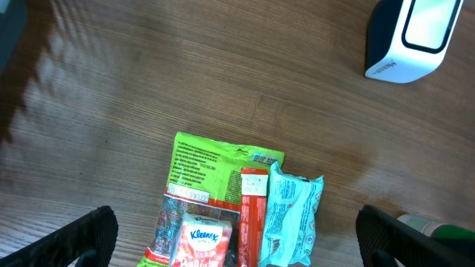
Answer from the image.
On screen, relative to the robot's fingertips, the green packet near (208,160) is higher.
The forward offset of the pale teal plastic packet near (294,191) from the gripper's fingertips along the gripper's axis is 15.8 cm.
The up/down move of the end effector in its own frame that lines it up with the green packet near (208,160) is 8.2 cm down.
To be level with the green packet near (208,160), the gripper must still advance 17.2 cm.
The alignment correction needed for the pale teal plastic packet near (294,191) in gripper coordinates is 6.8 cm right and 11.7 cm down.
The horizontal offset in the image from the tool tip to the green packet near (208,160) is 3.4 cm left.
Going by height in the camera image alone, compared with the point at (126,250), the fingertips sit higher.
